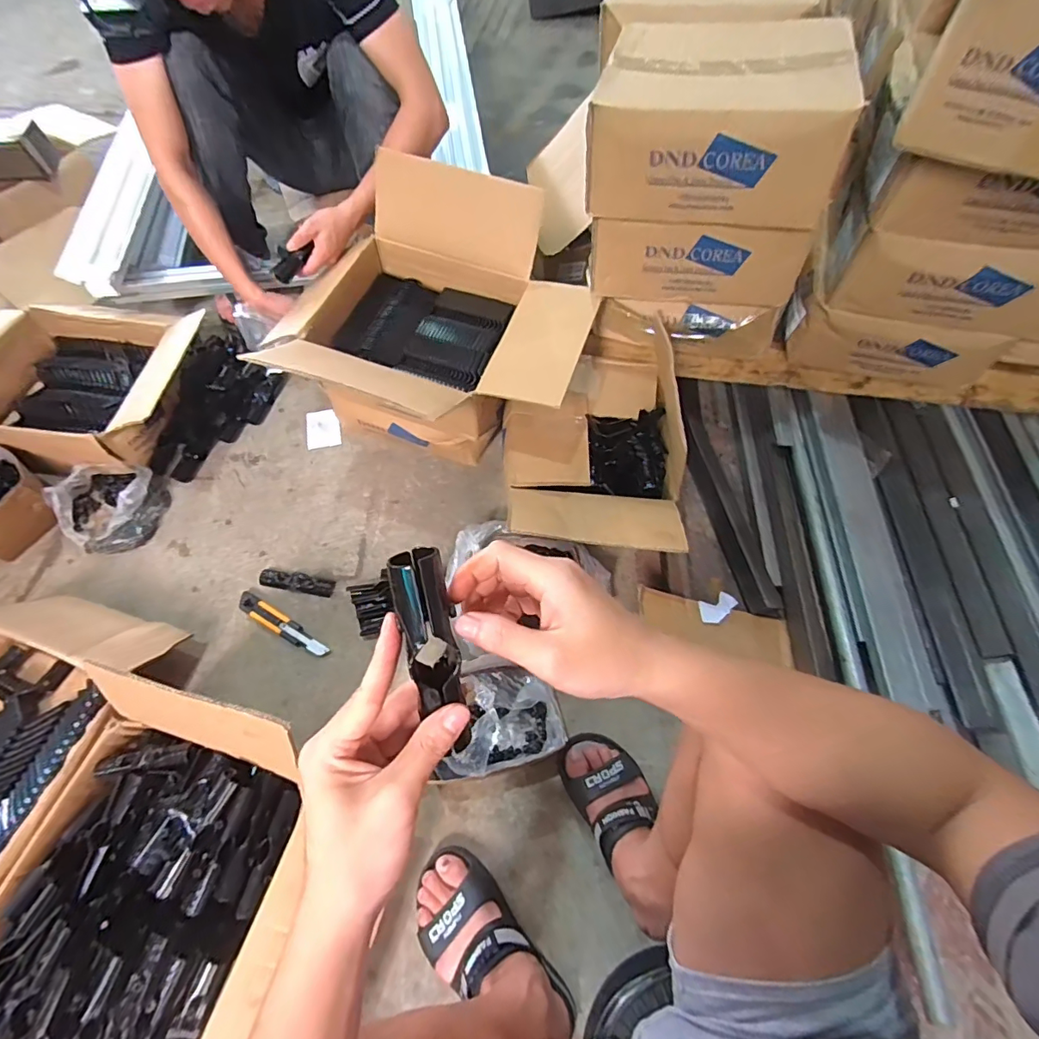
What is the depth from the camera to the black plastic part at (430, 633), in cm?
31.3
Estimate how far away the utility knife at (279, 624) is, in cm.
85.0
